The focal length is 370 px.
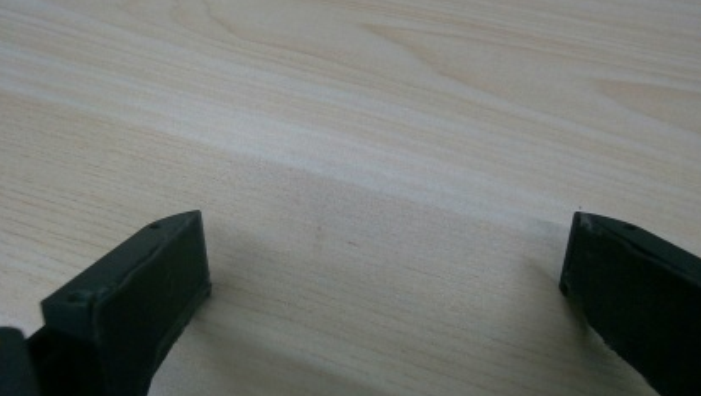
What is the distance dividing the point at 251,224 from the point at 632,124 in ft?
0.424

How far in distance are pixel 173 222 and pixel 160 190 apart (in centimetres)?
4.3

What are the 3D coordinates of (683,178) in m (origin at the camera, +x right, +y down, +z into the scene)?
(0.104, -0.006, 0.114)

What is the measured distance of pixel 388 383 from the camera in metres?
0.087

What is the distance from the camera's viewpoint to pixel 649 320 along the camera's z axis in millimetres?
65

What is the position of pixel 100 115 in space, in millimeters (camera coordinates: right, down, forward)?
(-85, -28, 124)

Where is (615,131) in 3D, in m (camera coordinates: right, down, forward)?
(0.089, -0.022, 0.122)

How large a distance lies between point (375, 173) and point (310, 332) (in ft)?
0.164

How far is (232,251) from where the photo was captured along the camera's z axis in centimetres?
10.2

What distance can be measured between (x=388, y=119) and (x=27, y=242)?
0.113 metres

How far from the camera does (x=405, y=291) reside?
97 mm

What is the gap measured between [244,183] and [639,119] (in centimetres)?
13.3

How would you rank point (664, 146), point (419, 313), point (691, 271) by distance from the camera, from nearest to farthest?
point (691, 271)
point (419, 313)
point (664, 146)

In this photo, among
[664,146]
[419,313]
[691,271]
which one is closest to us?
[691,271]

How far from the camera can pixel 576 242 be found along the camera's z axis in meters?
0.080

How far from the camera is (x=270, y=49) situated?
13.9cm

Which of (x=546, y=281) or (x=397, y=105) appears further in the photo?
(x=397, y=105)

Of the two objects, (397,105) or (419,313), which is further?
(397,105)

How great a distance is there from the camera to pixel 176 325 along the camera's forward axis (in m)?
0.071

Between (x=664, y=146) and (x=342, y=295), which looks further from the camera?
(x=664, y=146)

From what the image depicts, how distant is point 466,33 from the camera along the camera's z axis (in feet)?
0.469

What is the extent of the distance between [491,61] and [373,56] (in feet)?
0.144

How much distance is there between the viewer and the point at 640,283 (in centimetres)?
6.6
